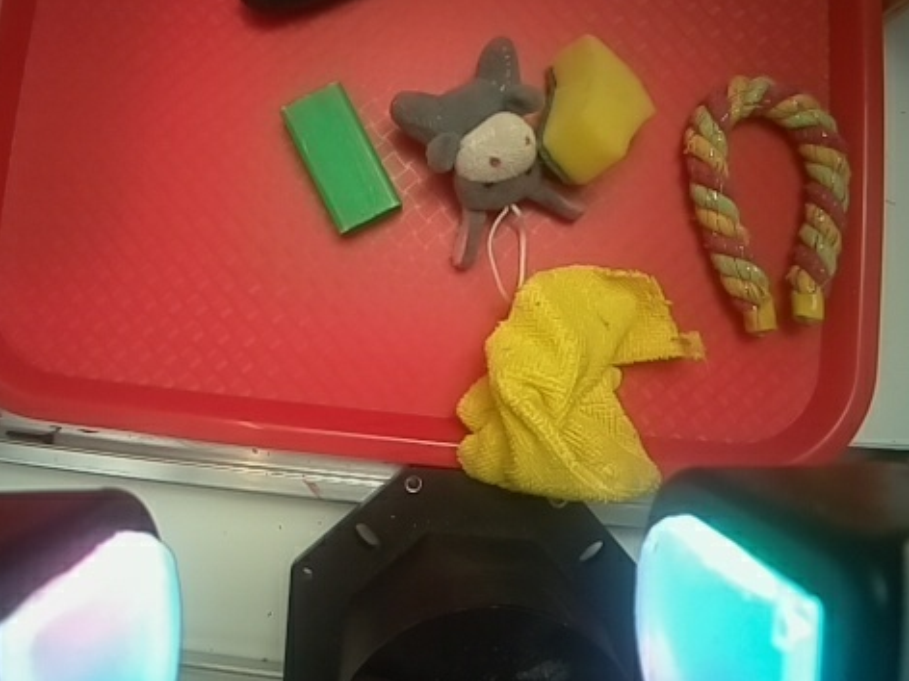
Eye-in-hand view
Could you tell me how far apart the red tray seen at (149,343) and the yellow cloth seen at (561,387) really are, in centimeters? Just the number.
17.9
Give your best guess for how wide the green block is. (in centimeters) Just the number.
2.9
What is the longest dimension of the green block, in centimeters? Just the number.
6.1
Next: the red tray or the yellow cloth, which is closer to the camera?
yellow cloth
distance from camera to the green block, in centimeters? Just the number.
26.9
